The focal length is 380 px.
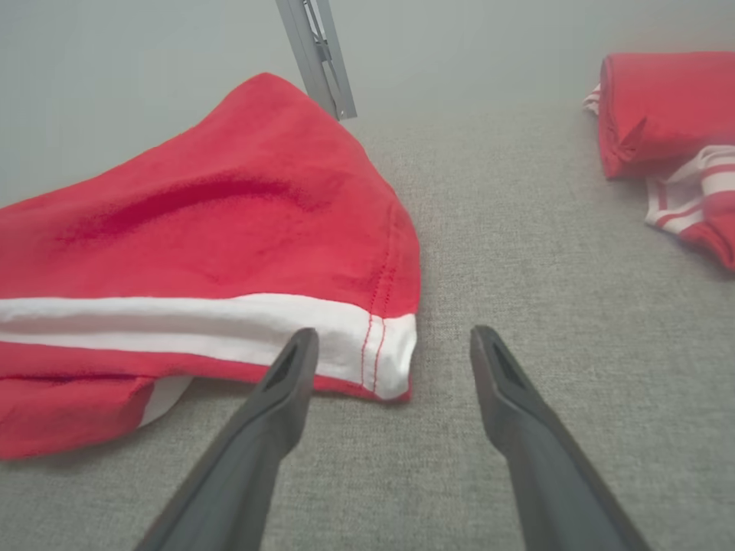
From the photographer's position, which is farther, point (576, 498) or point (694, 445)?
point (694, 445)

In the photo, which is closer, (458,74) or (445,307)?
(445,307)

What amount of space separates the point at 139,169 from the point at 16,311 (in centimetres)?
8.7

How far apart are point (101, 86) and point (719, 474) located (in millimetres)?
932

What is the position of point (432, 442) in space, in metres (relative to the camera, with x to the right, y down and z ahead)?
(0.022, 0.055, 0.119)

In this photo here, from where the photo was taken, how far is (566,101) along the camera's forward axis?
0.952 feet

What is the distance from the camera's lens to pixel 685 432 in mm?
102

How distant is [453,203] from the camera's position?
21.3 centimetres

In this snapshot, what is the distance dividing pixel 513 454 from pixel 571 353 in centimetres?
7.0

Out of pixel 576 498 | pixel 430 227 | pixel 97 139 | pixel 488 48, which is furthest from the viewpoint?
pixel 97 139

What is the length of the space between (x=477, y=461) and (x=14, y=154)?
3.641ft

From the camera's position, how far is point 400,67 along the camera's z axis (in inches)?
24.64

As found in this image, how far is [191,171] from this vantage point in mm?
186

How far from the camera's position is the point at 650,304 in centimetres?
13.4

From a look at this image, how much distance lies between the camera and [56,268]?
17.5 cm

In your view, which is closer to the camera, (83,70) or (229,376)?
(229,376)

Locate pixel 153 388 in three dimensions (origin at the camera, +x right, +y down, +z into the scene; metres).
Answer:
(-0.083, 0.044, 0.147)

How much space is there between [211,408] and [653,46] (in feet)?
2.347

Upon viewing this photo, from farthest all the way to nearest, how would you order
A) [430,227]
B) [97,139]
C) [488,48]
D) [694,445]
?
[97,139] > [488,48] > [430,227] > [694,445]

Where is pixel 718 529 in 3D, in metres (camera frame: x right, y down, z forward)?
(0.092, 0.066, 0.085)

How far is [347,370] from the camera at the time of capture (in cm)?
13.0

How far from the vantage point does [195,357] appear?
14.1 cm

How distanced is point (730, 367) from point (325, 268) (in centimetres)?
14.3
